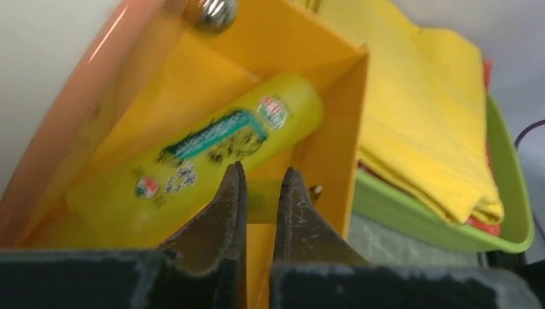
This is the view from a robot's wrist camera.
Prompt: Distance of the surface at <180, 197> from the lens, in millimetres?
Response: Roughly 219 mm

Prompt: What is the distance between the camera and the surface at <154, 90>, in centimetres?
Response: Roughly 27.9 cm

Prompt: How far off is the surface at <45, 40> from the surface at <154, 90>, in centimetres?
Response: Roughly 17.6 cm

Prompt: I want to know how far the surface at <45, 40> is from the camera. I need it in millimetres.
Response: Roughly 104 mm

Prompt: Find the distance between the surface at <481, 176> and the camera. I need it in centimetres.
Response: Roughly 42.3 cm

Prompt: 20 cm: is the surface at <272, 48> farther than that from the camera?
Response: Yes

